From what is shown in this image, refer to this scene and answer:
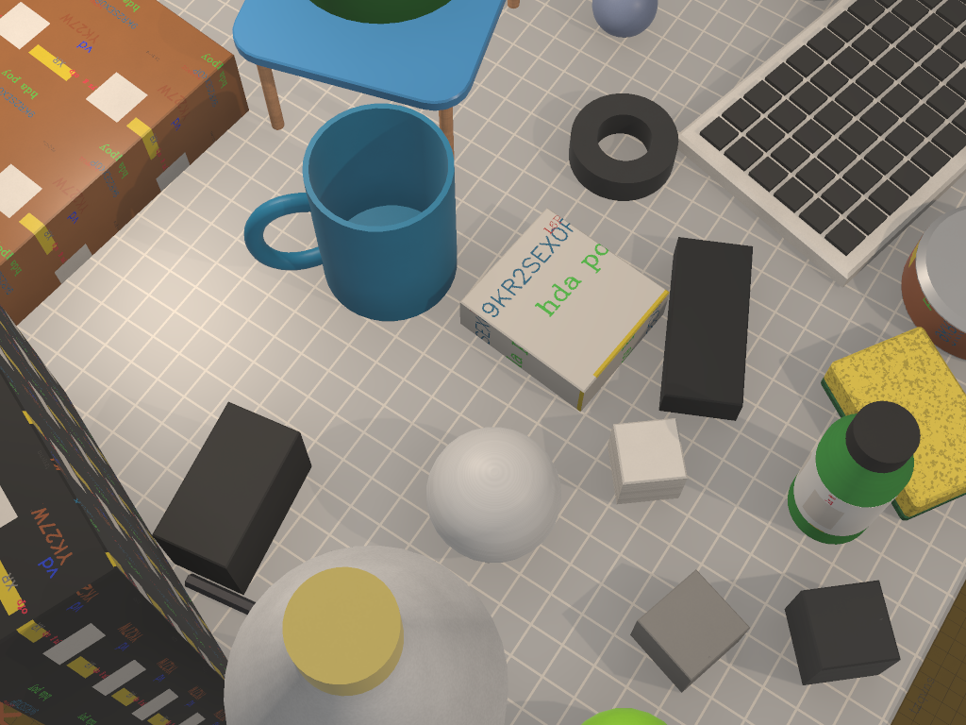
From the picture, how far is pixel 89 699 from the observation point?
43.0 centimetres

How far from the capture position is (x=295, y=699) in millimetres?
348

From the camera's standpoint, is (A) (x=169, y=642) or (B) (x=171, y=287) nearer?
(A) (x=169, y=642)

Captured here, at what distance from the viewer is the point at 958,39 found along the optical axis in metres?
0.767

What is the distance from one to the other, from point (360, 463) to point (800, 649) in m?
0.241

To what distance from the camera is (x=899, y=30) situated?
2.526 ft

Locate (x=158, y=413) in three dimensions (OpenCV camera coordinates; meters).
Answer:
(-0.174, 0.027, 0.683)

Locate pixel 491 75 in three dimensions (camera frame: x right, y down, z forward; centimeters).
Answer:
(0.5, -17.5, 77.6)

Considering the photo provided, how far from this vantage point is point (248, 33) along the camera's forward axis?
0.681 m

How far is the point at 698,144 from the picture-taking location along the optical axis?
2.423 ft

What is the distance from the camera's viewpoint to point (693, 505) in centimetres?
66.2

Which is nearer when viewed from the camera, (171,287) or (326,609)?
(326,609)

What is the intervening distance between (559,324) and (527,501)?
116 mm

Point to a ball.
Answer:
(493, 495)

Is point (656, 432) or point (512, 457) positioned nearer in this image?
point (512, 457)

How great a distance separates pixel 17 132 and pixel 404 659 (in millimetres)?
469

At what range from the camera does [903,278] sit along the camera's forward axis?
709 millimetres

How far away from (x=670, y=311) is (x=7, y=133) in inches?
14.71

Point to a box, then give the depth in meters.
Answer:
(234, 497), 0.610 meters
